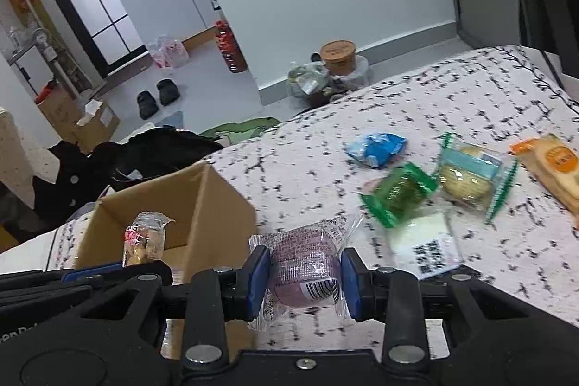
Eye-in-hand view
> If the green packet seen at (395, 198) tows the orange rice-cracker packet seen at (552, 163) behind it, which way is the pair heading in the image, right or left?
Left
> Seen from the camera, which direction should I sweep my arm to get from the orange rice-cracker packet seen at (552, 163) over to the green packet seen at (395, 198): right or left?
Left
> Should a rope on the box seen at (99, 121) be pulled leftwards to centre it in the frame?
No
